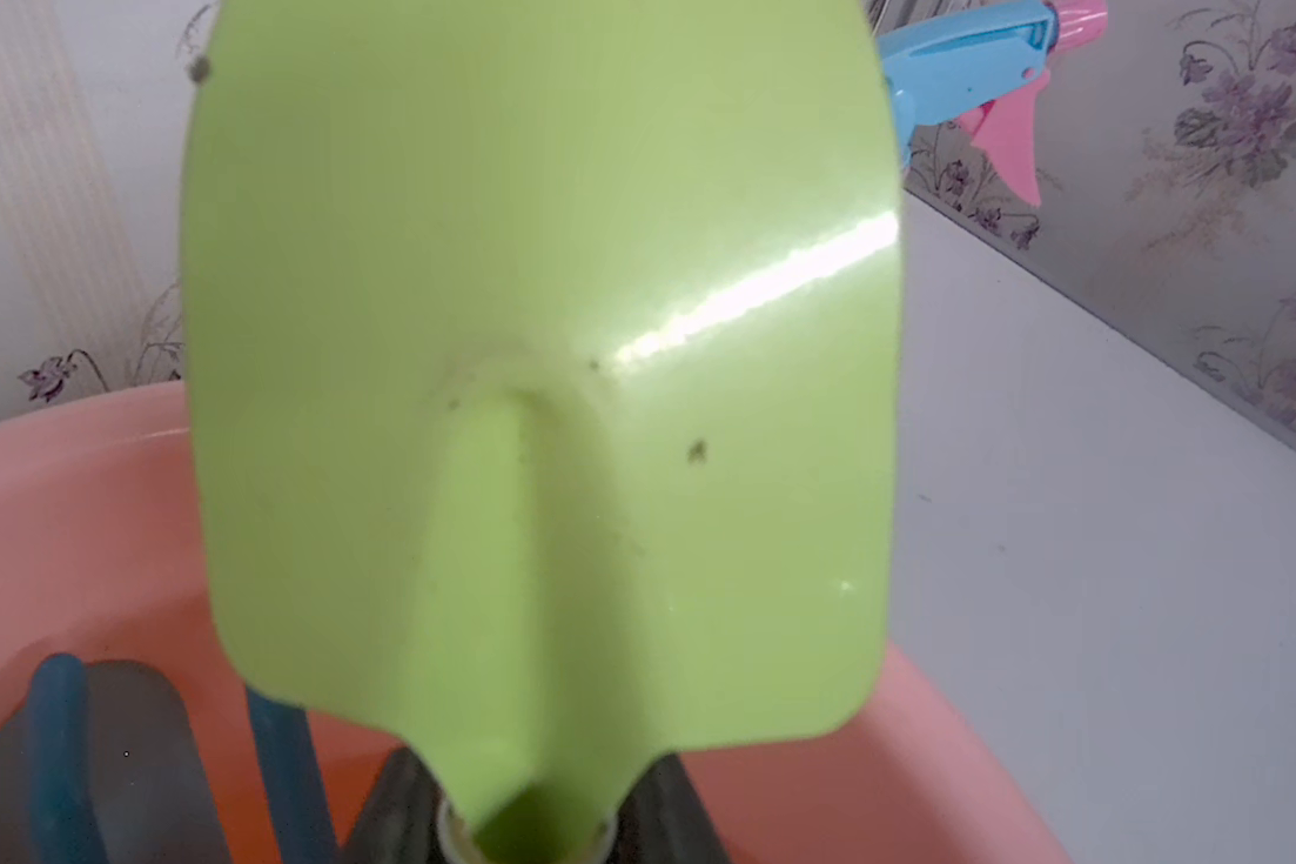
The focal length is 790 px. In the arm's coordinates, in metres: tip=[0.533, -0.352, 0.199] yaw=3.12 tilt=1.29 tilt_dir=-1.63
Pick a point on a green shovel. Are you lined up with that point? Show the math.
Green shovel: pixel (544, 193)
Where the gripper would land if lowered straight down: (542, 782)
Error right in the picture ≈ -0.007 m
Error up in the picture ≈ 0.024 m
Picture right, in the arm's axes = (cos(yaw), sin(yaw)) = (cos(3.12), sin(3.12)) = (-1.000, 0.022)
Picture up, in the arm's axes = (-sin(yaw), cos(yaw)) = (-0.022, -1.000)
Move = error right × picture right + error up × picture up = -0.007 × (-1.000, 0.022) + 0.024 × (-0.022, -1.000) = (0.006, -0.024) m
Goal = tip + move = (0.533, -0.352) + (0.006, -0.024) = (0.539, -0.376) m
Distance to move = √(0.006² + (-0.024)²) = 0.025 m
Lined up (within 0.02 m)? 0.025 ≥ 0.02, so no
